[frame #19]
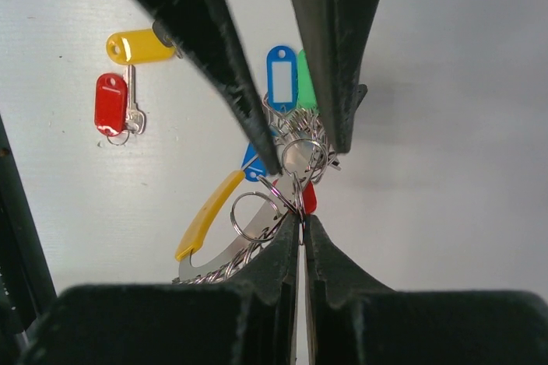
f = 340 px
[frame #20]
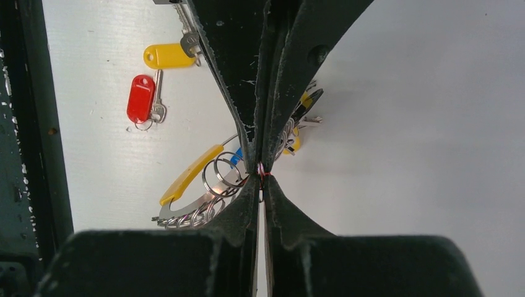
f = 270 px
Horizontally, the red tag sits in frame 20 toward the left.
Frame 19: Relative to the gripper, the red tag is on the left.
